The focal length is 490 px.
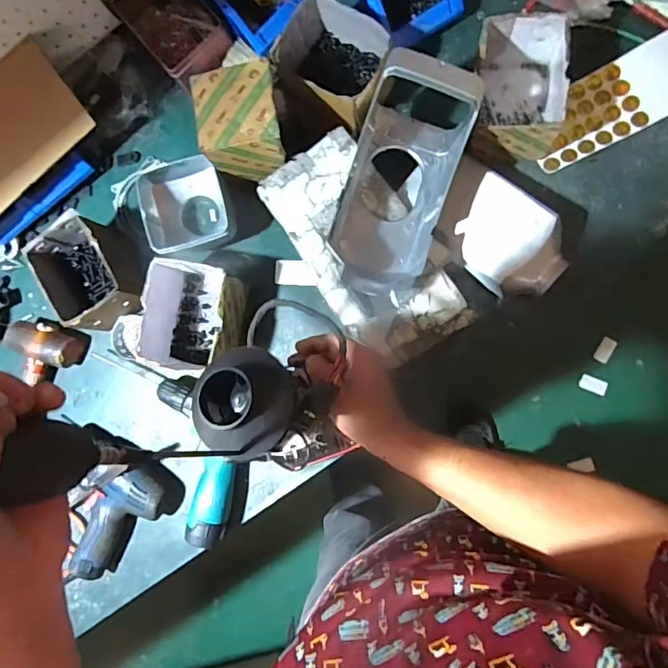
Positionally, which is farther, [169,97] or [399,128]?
[169,97]

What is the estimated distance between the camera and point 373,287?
23.12 inches

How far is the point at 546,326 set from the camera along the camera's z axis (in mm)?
1288

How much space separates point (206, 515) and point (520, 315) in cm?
94.0

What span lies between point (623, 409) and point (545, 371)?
0.772ft

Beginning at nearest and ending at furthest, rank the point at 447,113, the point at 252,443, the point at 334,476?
1. the point at 252,443
2. the point at 447,113
3. the point at 334,476

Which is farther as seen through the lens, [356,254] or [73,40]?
[73,40]

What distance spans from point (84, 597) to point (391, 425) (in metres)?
0.609

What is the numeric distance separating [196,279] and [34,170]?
0.269m

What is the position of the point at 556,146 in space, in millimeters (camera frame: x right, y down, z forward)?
(306, -257, 671)

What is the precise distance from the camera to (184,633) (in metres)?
1.458

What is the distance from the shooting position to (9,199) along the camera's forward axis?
70.6 cm

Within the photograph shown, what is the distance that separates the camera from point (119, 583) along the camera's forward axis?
0.751m

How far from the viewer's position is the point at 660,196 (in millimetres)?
645

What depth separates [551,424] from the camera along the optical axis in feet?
4.395

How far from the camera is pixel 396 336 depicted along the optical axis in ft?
2.069

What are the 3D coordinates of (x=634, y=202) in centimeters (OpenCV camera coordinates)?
(40.0, -17.5, 65.1)

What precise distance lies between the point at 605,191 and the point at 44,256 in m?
0.791

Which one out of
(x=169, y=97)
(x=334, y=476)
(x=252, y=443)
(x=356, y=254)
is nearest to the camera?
(x=252, y=443)

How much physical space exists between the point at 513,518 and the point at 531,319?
977 mm

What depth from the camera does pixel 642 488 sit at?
4.298 feet

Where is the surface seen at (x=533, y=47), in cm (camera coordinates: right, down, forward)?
(25.8, -37.1, 63.3)

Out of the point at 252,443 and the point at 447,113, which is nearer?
the point at 252,443
